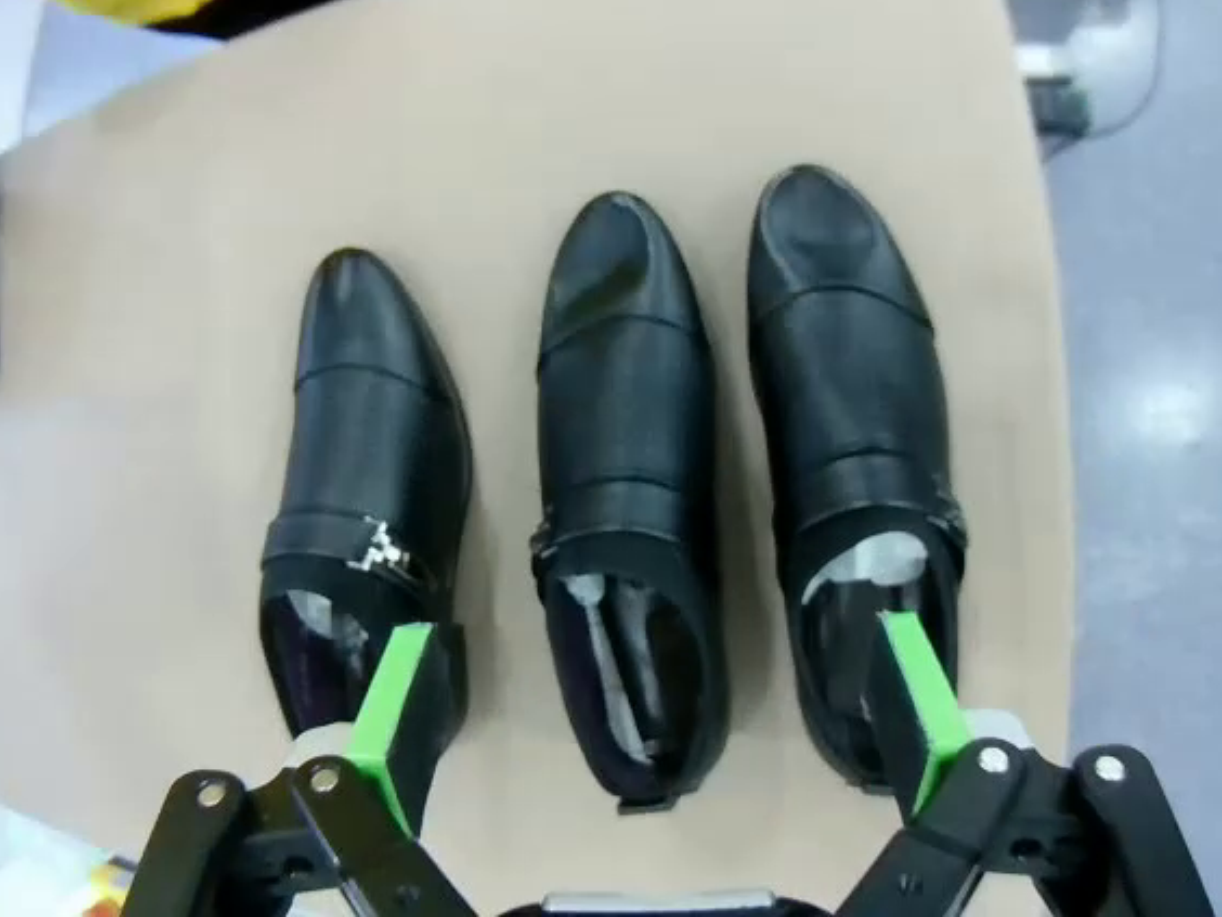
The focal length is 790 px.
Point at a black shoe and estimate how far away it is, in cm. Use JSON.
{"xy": [846, 365], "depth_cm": 31.2}
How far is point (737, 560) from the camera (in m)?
0.377
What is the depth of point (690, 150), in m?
0.376
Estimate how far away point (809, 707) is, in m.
0.305
